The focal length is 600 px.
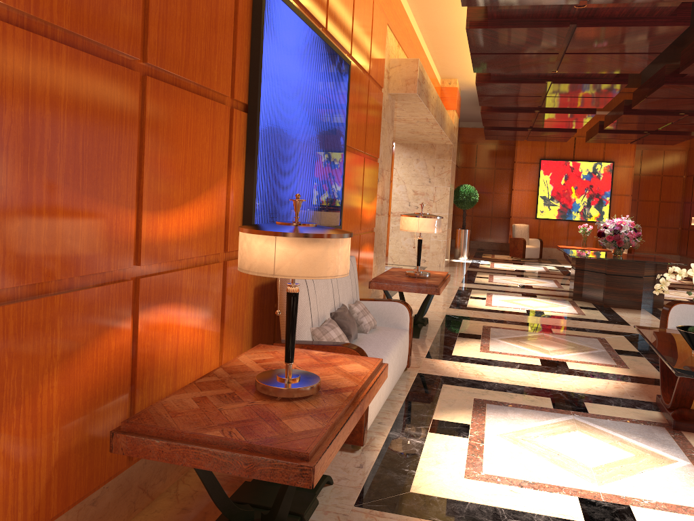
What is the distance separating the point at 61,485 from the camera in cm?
203

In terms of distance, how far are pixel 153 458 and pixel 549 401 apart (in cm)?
327

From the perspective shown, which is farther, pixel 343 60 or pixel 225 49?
pixel 343 60

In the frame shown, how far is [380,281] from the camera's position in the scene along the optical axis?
6.11 meters

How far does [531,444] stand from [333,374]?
5.21ft

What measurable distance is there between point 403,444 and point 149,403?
1.59 m

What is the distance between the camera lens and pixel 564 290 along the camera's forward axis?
423 inches

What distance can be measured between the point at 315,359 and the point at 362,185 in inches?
135

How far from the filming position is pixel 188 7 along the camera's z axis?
2618 millimetres

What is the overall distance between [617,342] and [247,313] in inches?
187

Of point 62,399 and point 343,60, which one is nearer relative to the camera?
point 62,399

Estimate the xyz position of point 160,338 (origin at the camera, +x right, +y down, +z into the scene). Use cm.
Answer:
(-80, 44, 258)

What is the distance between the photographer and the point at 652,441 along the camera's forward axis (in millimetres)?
3749

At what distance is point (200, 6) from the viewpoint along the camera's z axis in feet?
8.90

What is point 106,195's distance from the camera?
2.16 metres

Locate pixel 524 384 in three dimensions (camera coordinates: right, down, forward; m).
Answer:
(1.42, 1.19, 4.81)

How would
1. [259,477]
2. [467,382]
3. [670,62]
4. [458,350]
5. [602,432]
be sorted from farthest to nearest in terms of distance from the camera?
1. [670,62]
2. [458,350]
3. [467,382]
4. [602,432]
5. [259,477]

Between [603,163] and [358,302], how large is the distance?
1438 cm

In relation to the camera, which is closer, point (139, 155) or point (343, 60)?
point (139, 155)

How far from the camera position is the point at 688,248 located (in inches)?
698

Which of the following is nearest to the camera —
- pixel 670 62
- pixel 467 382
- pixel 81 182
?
pixel 81 182

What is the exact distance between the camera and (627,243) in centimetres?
937

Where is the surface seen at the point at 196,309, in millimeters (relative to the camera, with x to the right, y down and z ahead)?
(-721, 351, 2885)
